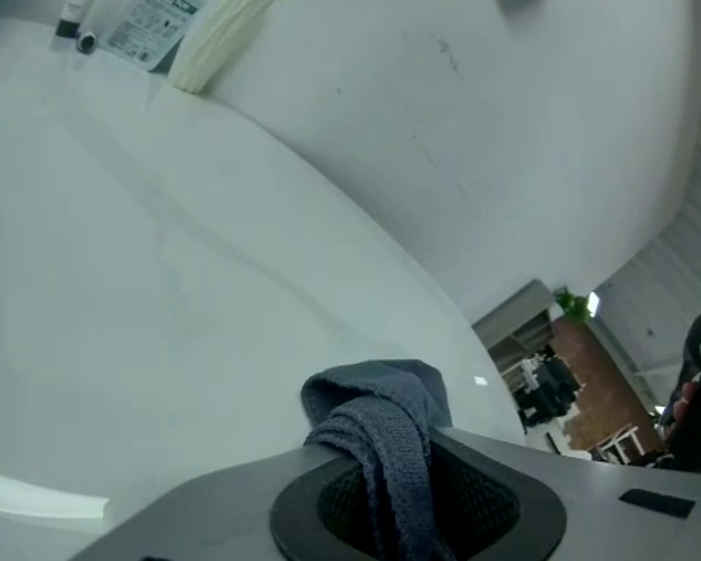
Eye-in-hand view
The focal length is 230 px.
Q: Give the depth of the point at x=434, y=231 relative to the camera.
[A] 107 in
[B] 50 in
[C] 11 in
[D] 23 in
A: D
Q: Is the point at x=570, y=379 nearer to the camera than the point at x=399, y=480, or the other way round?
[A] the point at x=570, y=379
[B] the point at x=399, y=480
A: B
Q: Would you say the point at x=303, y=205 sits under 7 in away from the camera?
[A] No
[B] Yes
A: A
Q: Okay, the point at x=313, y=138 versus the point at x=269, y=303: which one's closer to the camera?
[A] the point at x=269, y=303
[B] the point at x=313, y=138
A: A
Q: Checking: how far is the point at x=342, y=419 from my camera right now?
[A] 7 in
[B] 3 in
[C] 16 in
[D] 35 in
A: B
